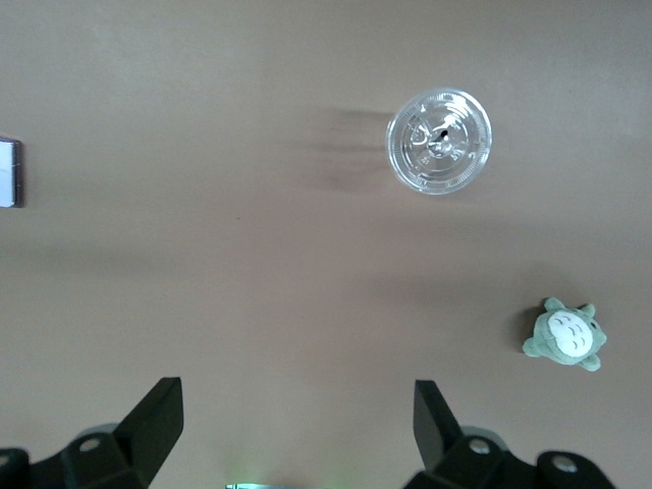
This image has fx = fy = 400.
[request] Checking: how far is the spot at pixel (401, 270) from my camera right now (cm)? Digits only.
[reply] 56.1
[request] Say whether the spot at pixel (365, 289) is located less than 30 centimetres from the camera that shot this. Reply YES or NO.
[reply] NO
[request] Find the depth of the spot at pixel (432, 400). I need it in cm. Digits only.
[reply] 12.8
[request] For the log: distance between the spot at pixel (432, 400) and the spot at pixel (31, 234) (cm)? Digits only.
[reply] 59.9
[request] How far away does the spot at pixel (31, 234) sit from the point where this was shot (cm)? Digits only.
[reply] 53.1
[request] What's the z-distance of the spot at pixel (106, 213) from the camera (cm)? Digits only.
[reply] 52.5
